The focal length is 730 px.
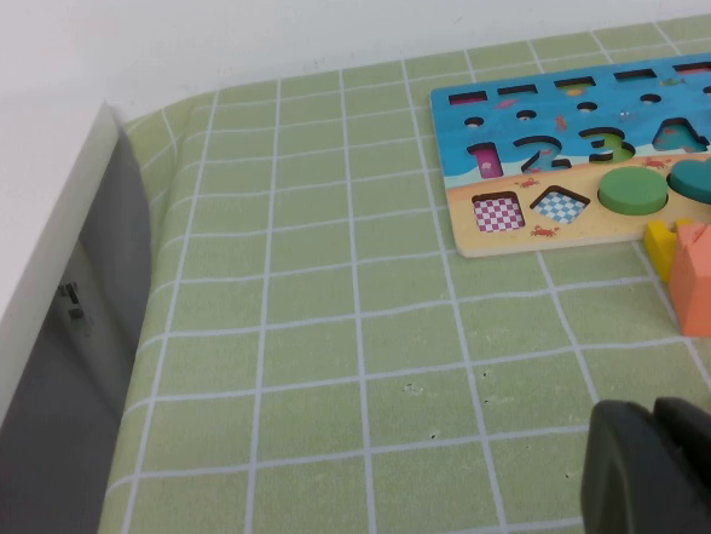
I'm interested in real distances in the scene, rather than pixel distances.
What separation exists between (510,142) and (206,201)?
0.188 metres

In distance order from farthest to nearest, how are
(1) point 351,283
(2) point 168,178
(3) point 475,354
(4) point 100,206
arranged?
1. (4) point 100,206
2. (2) point 168,178
3. (1) point 351,283
4. (3) point 475,354

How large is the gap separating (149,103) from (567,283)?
373 millimetres

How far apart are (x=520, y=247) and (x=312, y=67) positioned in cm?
26.9

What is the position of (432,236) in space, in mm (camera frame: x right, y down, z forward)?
(41, -16, 395)

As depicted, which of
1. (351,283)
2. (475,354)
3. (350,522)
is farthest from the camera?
(351,283)

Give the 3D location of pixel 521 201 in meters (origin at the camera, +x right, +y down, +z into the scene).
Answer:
(0.091, -0.036, 0.401)

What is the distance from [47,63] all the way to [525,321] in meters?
0.418

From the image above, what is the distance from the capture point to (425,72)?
543mm

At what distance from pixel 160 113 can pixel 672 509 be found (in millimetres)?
544

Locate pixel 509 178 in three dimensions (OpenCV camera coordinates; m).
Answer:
(0.088, -0.050, 0.418)

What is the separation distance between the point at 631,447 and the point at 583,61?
0.477 meters

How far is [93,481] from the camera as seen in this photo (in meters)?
0.712

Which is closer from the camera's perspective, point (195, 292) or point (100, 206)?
point (195, 292)

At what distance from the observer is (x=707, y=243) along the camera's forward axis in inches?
12.22

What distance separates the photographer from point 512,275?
1.191 ft

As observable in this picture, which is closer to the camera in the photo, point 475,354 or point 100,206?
point 475,354

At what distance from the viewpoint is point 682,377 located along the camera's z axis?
0.304 meters

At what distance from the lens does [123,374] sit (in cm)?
66.5

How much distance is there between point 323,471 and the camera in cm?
29.3

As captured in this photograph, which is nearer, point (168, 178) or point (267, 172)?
point (267, 172)

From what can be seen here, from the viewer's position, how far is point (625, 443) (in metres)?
0.096

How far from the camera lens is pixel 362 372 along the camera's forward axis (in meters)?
0.329
